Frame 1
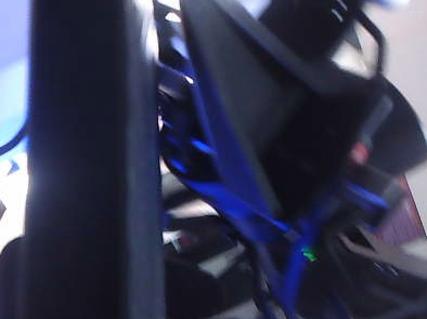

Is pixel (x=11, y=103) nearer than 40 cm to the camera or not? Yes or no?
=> no
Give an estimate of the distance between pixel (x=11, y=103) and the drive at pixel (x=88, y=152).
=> 57.7 cm
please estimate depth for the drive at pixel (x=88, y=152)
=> 5.7 cm
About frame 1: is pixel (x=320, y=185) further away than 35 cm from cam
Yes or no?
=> no
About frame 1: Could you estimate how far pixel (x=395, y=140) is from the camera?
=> 27.5 cm
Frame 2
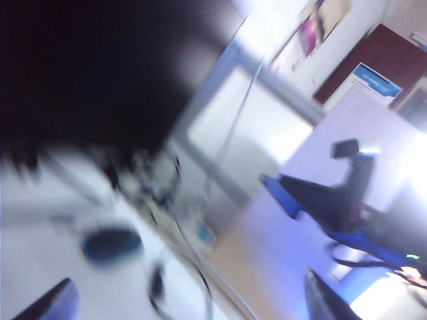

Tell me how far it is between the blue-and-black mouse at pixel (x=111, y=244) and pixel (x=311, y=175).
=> 38.7 cm
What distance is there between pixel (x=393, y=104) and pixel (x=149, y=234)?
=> 189.9 cm
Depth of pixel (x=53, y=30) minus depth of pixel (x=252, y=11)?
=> -51.5 cm
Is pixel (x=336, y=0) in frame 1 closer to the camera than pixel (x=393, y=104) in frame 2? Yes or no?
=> yes
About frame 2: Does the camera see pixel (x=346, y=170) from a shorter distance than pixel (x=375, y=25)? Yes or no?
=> yes
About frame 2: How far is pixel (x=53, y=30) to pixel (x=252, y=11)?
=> 63.7 cm
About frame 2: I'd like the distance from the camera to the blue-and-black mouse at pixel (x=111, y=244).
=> 43.8 cm
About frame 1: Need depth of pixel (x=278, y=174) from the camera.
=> 18.7 cm
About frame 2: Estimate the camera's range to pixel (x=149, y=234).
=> 55.7 cm
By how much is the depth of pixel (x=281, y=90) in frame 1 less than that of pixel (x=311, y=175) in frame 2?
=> 42.6 cm
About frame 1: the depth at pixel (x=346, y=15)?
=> 22.5 cm
